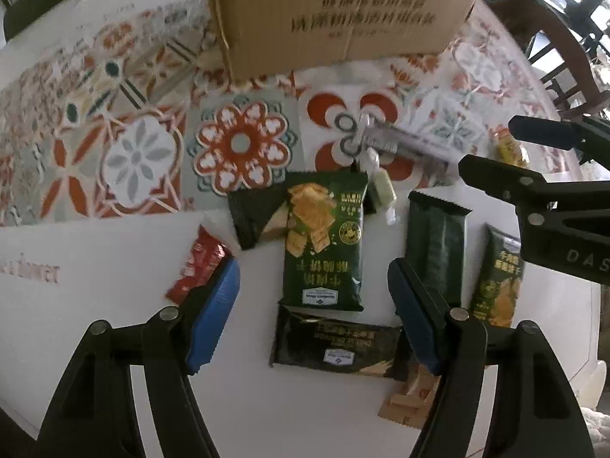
- If someone named the wrong side of the red snack packet located at <208, 251> for the dark green pack located at <322, 275> from the camera's view, which side would the error say: right or left?
= left
- A point one quarter of the way from the dark green pack located at <322, 275> toward the red snack packet located at <208, 251> lies on which side of the dark green pack located at <322, 275>, left or right?
= left
- Hit the patterned cloth located at <136, 119> from its right side, as seen in the image: would it move toward the picture's middle?
= no
